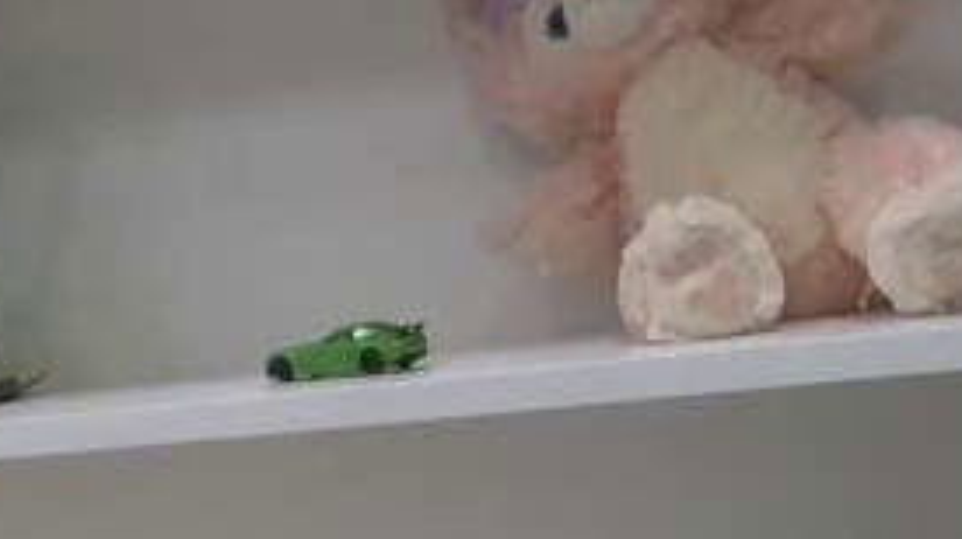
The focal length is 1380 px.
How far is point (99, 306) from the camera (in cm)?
89.9
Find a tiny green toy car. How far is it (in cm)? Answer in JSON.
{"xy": [344, 348], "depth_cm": 65.9}
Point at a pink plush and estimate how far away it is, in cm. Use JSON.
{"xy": [722, 124], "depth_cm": 67.6}
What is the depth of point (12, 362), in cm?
92.0
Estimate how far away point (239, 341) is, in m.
0.87
